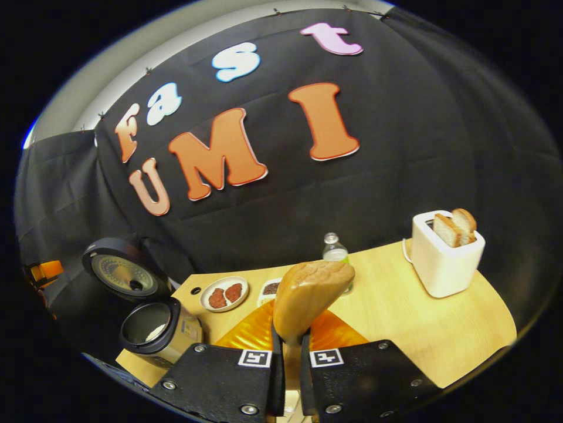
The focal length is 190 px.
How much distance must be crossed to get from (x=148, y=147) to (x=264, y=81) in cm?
58.7

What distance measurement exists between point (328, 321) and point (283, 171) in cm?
56.0

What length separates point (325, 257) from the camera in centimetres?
43.1

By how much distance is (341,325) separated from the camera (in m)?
0.092

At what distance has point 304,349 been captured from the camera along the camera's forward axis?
7.2 cm

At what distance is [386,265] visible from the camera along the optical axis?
1.609 ft

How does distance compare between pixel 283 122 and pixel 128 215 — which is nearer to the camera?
pixel 283 122

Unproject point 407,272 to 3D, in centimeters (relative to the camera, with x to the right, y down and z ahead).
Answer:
(35.3, 19.5, 41.6)

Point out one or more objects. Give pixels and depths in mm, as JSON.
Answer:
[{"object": "wooden spoon", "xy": [310, 296], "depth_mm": 78}, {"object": "toaster", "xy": [442, 252], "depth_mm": 251}]

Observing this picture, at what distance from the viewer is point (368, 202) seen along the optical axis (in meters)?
0.591

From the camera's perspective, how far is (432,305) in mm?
265

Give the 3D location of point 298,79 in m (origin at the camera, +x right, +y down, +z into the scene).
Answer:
(0.052, -0.499, 0.477)

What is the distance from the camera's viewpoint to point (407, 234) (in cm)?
59.5

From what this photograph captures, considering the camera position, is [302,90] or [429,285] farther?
[302,90]

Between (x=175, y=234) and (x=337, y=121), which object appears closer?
(x=337, y=121)

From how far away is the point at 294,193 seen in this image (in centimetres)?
63.2

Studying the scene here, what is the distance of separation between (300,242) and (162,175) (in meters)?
0.675

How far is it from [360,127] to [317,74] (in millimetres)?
261
